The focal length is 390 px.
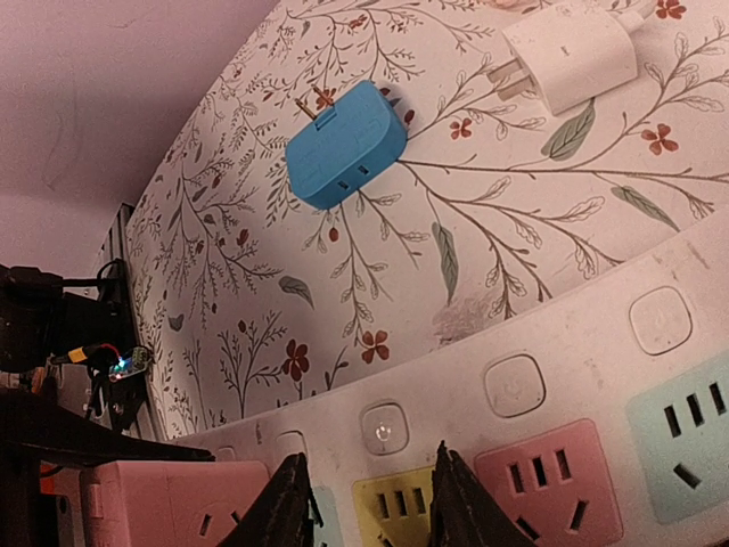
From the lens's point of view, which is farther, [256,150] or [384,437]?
[256,150]

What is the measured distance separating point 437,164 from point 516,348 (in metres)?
0.10

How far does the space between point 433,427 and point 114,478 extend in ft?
0.32

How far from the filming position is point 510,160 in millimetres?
145

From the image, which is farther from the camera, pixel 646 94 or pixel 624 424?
pixel 646 94

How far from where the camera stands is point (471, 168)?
155mm

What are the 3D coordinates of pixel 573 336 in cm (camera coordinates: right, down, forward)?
(5.2, 1.6, 8.8)

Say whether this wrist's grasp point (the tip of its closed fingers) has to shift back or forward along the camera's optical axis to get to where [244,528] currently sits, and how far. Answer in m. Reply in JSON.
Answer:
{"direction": "back", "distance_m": 0.034}

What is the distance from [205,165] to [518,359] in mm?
307

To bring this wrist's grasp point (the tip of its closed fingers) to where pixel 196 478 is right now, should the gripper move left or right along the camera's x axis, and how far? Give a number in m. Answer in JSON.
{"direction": "left", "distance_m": 0.056}

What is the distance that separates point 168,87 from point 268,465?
1.522 ft

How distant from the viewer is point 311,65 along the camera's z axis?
261 mm

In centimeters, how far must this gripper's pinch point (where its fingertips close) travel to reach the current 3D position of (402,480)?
1.5

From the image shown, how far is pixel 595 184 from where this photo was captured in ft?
0.40

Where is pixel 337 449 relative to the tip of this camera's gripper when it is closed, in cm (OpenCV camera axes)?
(-1.1, 0.6, 2.4)

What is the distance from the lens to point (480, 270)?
0.14m

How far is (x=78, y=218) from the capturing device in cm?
44.0

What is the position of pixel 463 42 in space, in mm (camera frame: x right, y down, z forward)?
(52, -122, 179)

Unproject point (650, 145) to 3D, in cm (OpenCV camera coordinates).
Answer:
(10.4, -4.6, 11.1)

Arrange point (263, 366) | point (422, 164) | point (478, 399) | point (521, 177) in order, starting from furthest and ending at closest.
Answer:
point (263, 366)
point (422, 164)
point (521, 177)
point (478, 399)

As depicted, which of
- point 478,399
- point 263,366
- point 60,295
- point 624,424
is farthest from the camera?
point 60,295

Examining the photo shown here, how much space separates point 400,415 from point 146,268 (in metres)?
0.32

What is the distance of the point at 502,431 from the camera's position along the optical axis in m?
0.09

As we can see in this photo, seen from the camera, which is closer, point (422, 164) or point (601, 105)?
point (601, 105)

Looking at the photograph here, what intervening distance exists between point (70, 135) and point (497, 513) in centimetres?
54.9

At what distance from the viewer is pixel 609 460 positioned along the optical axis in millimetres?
72

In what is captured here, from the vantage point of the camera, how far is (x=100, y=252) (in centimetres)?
48.1
